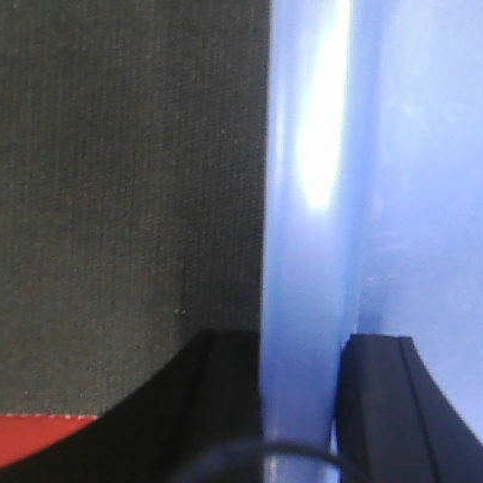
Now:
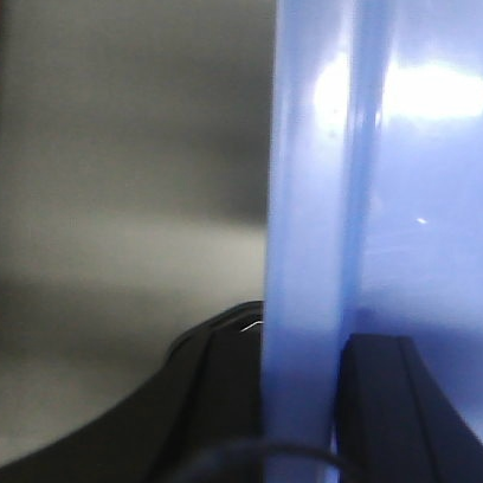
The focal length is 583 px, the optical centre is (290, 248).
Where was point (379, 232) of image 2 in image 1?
[379, 231]
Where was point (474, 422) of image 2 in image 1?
[475, 422]
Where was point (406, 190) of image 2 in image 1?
[407, 188]
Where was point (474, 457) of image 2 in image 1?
on the gripper
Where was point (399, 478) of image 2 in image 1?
on the gripper
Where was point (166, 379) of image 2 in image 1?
on the gripper
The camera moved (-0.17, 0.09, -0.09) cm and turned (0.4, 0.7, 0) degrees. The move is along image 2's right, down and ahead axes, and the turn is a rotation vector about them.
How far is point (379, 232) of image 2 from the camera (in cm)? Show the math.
Same point in image 1: (379, 231)
Lens distortion: small
With the camera's turn undone = (379, 231) rotated by (-0.4, -0.7, 0) degrees = (372, 235)
Shift in x = 372 − 379 = -7 px, too small to triangulate
Estimated depth ≈ 13.8 cm
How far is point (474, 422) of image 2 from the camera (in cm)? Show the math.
Same point in image 1: (475, 422)
Lens distortion: small
With the camera's turn undone = (475, 422) rotated by (-0.4, -0.7, 0) degrees = (468, 426)
Shift in x = 468 − 474 = -6 px, too small to triangulate
Estimated depth ≈ 14.9 cm
